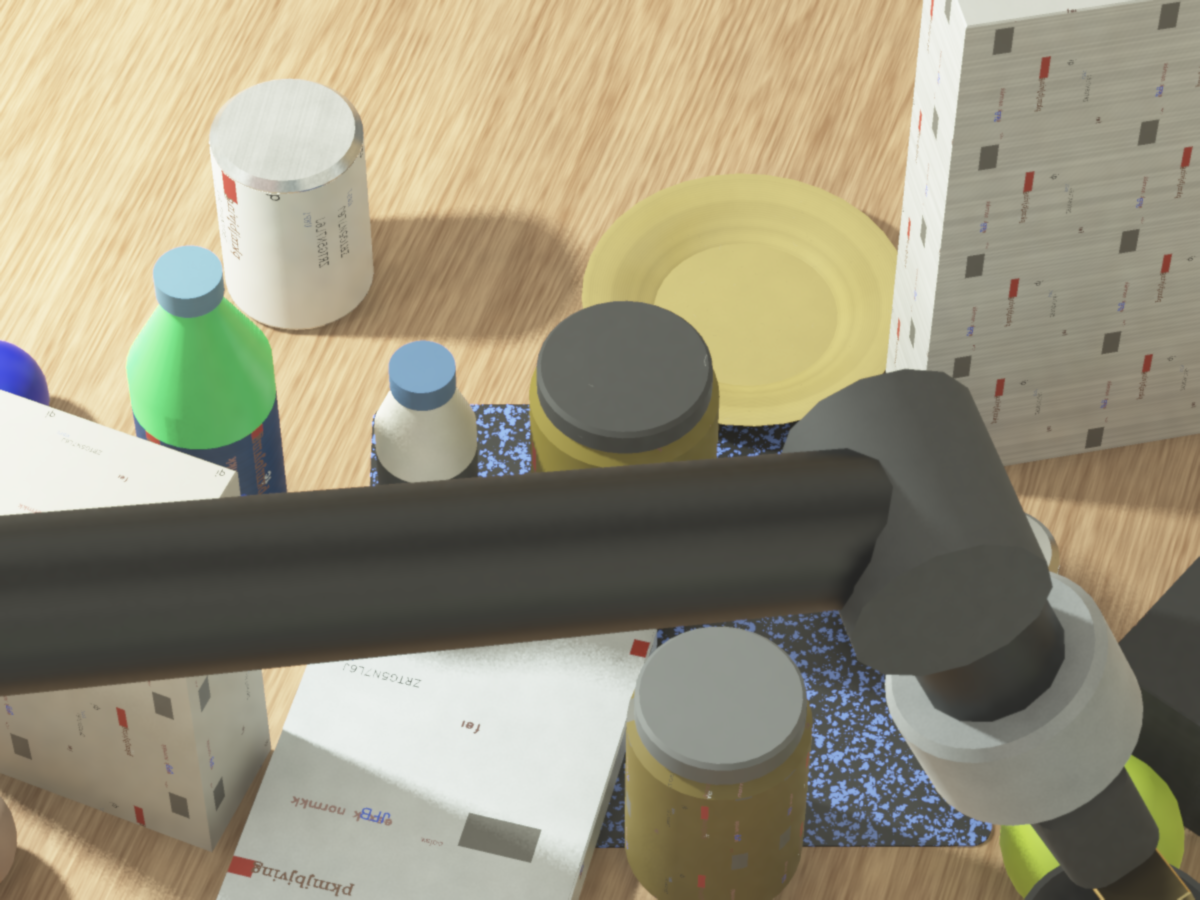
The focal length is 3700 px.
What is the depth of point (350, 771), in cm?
165.2
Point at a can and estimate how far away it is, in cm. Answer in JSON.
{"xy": [292, 203], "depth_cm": 175.8}
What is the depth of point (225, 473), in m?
1.520
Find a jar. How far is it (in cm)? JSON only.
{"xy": [717, 767], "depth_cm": 153.5}
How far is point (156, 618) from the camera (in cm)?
92.7
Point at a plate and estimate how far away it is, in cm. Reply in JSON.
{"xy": [758, 286], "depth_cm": 184.8}
